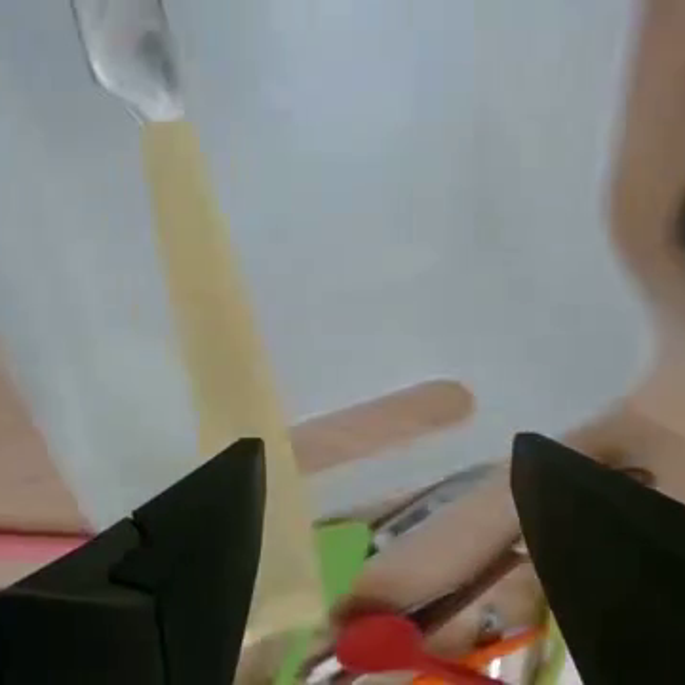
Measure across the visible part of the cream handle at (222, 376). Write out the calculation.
True size ≈ 2.7 cm
Opposite edges: (192, 384), (267, 365)
Apparent size = √((267 − 192)² + (384 − 365)²) = 77 px
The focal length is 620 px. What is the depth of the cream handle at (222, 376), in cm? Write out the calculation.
Depth = focal length × true size / apparent size = 620 × 2.7 / 77 = 21.7 cm
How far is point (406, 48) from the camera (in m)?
0.168
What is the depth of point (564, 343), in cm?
26.3
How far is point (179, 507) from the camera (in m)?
0.078
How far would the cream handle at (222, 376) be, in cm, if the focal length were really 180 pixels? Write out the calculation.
Depth = focal length × true size / apparent size = 180 × 2.7 / 77 = 6.3 cm
